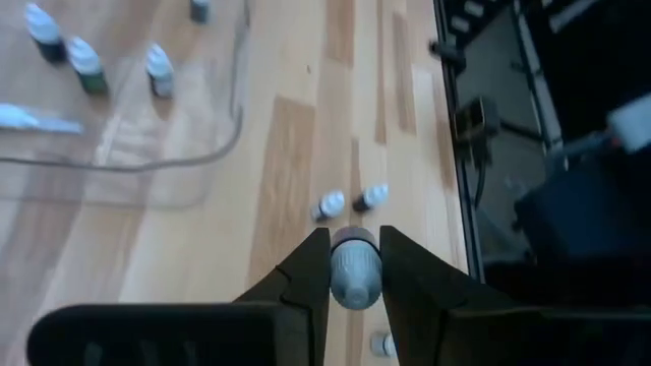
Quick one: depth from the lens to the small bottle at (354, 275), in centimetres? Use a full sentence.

Measured from the camera, the small bottle at (354, 275) is 9.5 cm away.

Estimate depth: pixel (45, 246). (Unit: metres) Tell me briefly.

The depth of pixel (45, 246) is 0.227 m.

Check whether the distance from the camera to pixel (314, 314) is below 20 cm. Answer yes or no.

Yes.

